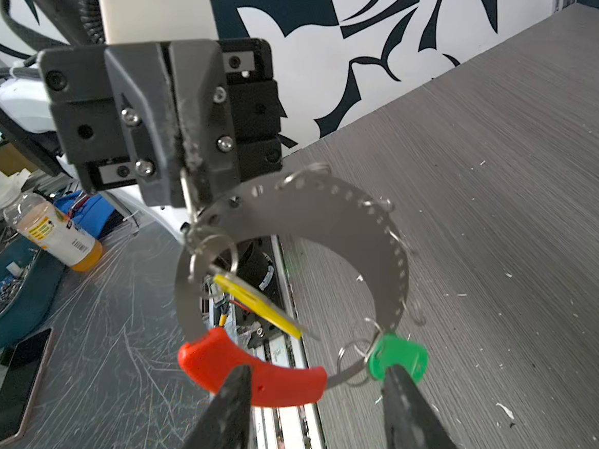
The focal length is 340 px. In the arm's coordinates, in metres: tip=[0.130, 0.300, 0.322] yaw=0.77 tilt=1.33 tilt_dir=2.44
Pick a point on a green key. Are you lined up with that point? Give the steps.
Green key: pixel (398, 353)
Where the gripper would land if it went straight down: below the picture
Gap right in the picture ≈ 0.014 m
Gap up in the picture ≈ 0.036 m
Picture right, in the arm's axes = (cos(yaw), sin(yaw)) = (cos(0.77), sin(0.77)) = (0.718, 0.696)
Picture up, in the arm's axes = (-sin(yaw), cos(yaw)) = (-0.696, 0.718)
Move = gap right * picture right + gap up * picture up = 0.014 * (0.718, 0.696) + 0.036 * (-0.696, 0.718) = (-0.015, 0.036) m
Target = tip + move = (0.130, 0.300) + (-0.015, 0.036) = (0.115, 0.336) m
Length of the move = sqrt((-0.015)^2 + 0.036^2) = 0.039 m
Lined up (within 0.02 m)? 0.039 >= 0.02, so no
